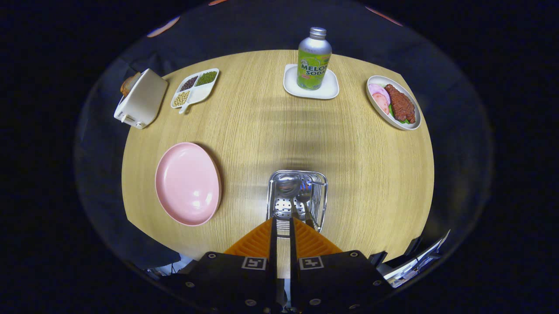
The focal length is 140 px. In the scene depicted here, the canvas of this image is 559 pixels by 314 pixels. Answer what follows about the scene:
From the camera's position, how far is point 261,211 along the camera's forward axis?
0.856 feet

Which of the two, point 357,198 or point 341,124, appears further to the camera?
point 341,124

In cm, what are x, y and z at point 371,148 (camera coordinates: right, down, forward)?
(19.1, -3.6, 26.6)

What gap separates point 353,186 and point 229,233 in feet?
0.92

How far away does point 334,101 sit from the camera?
289mm

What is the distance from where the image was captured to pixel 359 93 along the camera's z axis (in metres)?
0.29

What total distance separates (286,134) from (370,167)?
0.20 meters

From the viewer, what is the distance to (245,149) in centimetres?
28.3

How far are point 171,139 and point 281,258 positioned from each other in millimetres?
436

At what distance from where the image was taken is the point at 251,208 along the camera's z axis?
0.26 meters

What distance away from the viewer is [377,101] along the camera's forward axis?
26.6 cm

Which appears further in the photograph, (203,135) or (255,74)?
(255,74)

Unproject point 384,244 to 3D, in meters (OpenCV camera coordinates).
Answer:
(0.248, 0.228, 0.225)

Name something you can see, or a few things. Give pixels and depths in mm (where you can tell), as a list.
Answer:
- small white tray (326, 90): 292 mm
- round wooden table (362, 174): 259 mm
- spoon (287, 185)
- fork (304, 196)

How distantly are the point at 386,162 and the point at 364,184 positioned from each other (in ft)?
0.27

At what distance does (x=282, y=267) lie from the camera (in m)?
0.24

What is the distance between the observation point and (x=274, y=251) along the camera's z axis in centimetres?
8.2

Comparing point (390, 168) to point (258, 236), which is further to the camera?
point (390, 168)
